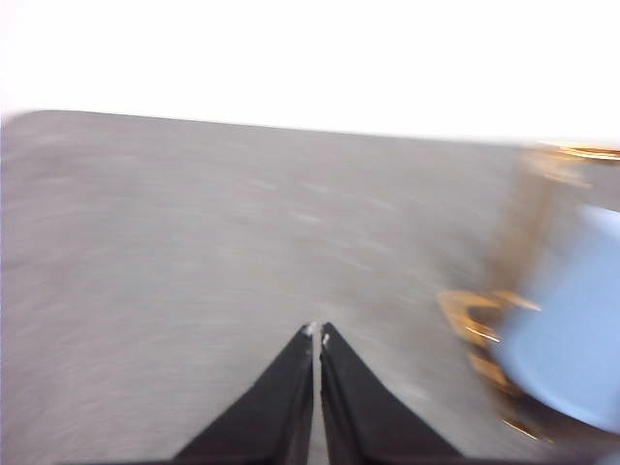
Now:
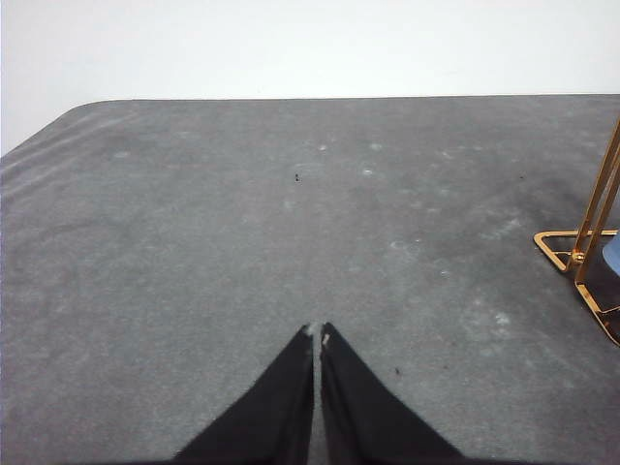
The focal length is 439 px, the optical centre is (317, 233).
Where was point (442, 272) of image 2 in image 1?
[366, 336]
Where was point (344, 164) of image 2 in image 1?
[287, 207]
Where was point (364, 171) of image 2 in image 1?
[304, 217]
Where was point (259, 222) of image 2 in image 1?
[199, 271]
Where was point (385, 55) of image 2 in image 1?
[334, 92]
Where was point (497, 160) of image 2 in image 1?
[427, 213]
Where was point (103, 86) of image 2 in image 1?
[43, 95]
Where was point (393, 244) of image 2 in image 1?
[325, 303]
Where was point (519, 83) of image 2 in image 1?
[455, 129]
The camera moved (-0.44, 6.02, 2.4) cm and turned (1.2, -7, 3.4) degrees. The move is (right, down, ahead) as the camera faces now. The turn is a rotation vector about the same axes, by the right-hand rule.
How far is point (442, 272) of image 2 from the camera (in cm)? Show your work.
Match in image 1: (366, 336)
Lens distortion: small
Corrected for the turn = (366, 336) rotated by (-1.2, 7, -3.4) degrees = (428, 343)
Shift in y = 343 - 272 = 71 px
Pixels from centre = 343 - 233 = 110 px
Depth = (focal length × move down - pixels from centre × move ahead) / shift = (439 × 6.02 - 110 × 2.4) / 71 = (2642.78 - 264) / 71 = 2378.78 / 71 = 33.5 cm
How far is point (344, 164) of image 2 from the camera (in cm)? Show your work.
Match in image 1: (287, 207)
Lens distortion: small
Corrected for the turn = (287, 207) rotated by (-1.2, 7, -3.4) degrees = (339, 216)
Shift in y = 216 - 164 = 52 px
Pixels from centre = 216 - 233 = -17 px
Depth = (focal length × move down - pixels from centre × move ahead) / shift = (439 × 6.02 - (-17) × 2.4) / 52 = (2642.78 - (-40.8)) / 52 = 2683.58 / 52 = 51.6 cm
